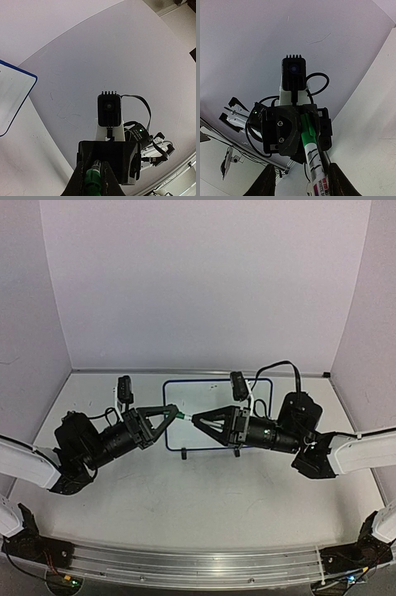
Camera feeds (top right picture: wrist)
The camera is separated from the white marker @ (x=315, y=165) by 0.086 m.
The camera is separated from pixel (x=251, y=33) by 0.587 m.
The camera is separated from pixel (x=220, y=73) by 0.626 m.
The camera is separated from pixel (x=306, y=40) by 0.610 m.
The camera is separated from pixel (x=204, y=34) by 0.568 m.
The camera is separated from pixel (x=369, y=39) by 0.617 m.
